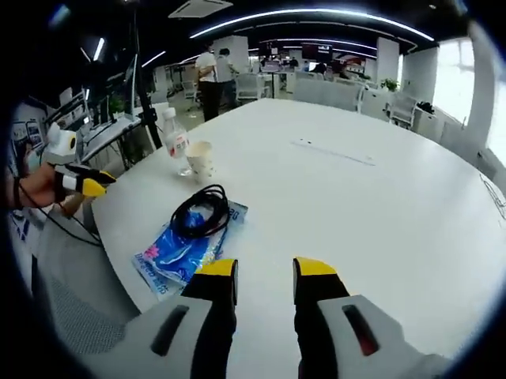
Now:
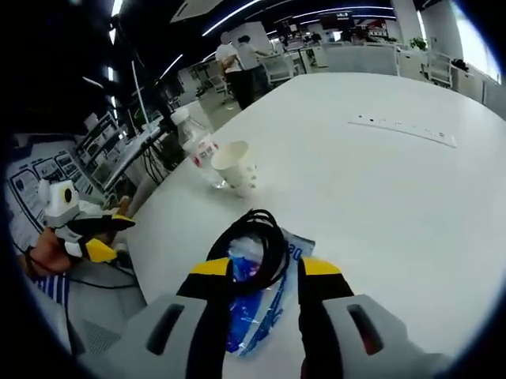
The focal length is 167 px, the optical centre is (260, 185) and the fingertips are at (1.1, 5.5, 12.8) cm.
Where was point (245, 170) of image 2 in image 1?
[207, 162]
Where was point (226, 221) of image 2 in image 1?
[187, 195]
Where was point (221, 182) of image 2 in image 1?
[186, 170]
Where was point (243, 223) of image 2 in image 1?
[201, 194]
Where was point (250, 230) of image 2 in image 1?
[204, 202]
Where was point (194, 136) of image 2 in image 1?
[175, 132]
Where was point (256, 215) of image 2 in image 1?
[212, 189]
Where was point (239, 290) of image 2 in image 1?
[189, 235]
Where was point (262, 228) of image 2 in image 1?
[214, 199]
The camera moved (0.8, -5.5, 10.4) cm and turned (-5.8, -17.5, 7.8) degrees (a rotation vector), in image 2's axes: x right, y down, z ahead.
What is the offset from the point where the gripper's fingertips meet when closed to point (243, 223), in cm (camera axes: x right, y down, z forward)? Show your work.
Same point in image 1: (201, 194)
Lens distortion: small
With the camera's turn undone = (201, 194) rotated by (5.8, 17.5, -7.8) degrees = (255, 181)
Parallax in y = 181 - 223 = -42 px
Pixels from centre = 181 - 185 = -4 px
Depth = (focal length * move down - pixels from centre * move ahead) / parallax = (167 * (-5.5) - (-4) * 10.4) / (-42) = (-918.5 - (-41.6)) / (-42) = -876.9 / (-42) = 20.9 cm
Right of the camera = (x - centre x) * depth / focal length = (243 - 260) * 20.9 / 167 = -2.1 cm
Down from the camera = (y - centre y) * depth / focal length = (223 - 185) * 20.9 / 167 = 4.8 cm
Offset = (right, down, depth) - fingertips = (-2.1, 4.8, 20.9) - (1.1, 5.5, 12.8) = (-3.2, -0.7, 8.1) cm
Between the fingers? no
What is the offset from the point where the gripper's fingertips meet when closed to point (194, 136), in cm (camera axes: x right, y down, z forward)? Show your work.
Same point in image 1: (175, 132)
Lens distortion: too large to triangulate
Depth by eye: about 26.0 cm
Right of the camera: about -11.2 cm
Down from the camera: about -8.2 cm
Offset = (right, down, depth) - fingertips = (-11.2, -8.2, 26.0) - (1.1, 5.5, 12.8) = (-12.3, -13.7, 13.2) cm
Between the fingers? no
